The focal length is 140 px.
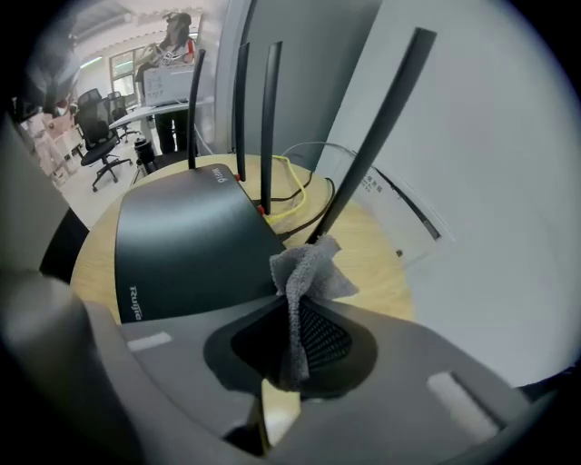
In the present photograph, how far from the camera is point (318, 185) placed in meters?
0.316

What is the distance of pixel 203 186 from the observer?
167 mm

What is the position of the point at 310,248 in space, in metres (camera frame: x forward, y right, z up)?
(0.112, 0.015, -0.015)

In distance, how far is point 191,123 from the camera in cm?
14.2

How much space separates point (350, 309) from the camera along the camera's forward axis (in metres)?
0.079

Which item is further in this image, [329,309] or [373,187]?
[373,187]

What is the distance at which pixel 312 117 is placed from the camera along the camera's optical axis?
44.0 centimetres

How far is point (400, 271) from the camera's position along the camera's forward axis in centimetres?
22.3

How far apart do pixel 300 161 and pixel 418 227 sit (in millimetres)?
538

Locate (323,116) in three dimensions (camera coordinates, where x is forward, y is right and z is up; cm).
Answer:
(46.1, 12.9, 46.8)

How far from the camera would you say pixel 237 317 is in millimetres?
67

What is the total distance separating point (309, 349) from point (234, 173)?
320 millimetres

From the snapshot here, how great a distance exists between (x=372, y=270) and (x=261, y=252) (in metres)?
0.189

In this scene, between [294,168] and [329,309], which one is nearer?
[329,309]

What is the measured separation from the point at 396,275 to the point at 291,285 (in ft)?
0.750

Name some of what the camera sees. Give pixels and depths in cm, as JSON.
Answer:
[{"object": "slanted antenna", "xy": [372, 136], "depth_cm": 5.6}, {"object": "cloth", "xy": [304, 269], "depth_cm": 10.6}]

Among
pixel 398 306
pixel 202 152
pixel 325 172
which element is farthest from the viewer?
pixel 202 152

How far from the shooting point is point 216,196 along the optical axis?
16.1 cm
